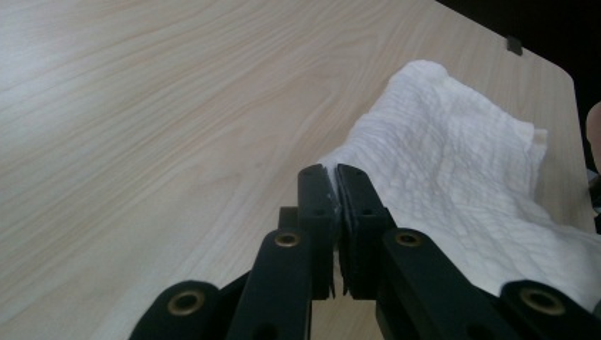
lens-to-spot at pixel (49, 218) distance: 141 mm
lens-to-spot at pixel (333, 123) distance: 231 mm
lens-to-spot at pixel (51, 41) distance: 203 mm
